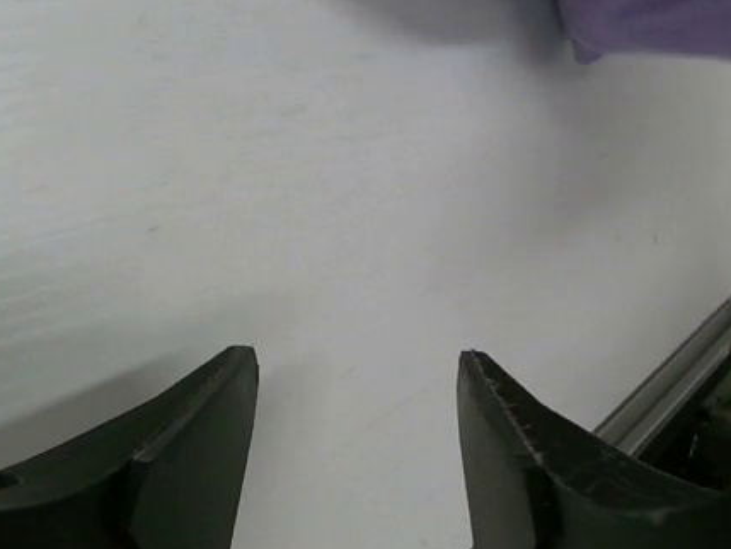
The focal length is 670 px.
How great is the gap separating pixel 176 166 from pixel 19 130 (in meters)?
0.039

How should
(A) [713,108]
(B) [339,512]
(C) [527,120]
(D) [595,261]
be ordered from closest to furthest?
(B) [339,512]
(C) [527,120]
(D) [595,261]
(A) [713,108]

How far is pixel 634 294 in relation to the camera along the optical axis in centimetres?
39.6

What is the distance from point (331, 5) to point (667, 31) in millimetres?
123

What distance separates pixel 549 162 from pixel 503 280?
6.0 cm

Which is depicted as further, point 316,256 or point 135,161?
point 316,256

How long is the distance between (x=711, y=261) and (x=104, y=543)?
1.647ft

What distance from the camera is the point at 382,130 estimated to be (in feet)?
0.742

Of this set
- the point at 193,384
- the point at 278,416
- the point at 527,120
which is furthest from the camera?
the point at 527,120

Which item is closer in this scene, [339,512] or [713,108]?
[339,512]

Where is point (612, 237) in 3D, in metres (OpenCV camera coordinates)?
(0.135, -0.020, 0.363)

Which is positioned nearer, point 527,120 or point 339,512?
point 339,512

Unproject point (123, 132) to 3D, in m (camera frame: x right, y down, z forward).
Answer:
(-0.059, -0.035, 0.164)

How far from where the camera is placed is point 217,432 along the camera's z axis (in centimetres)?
11.9

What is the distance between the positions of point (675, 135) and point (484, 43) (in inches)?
7.99

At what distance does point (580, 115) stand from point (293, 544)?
0.756ft

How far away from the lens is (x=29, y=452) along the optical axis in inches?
6.24

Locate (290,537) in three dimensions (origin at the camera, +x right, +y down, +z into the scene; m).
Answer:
(-0.025, 0.088, 0.223)

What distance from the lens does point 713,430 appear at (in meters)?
0.462

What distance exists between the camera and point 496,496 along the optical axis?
0.099 meters

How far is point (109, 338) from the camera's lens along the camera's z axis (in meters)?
0.169

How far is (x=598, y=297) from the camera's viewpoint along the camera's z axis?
1.185 ft

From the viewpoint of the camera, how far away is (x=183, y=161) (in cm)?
17.6
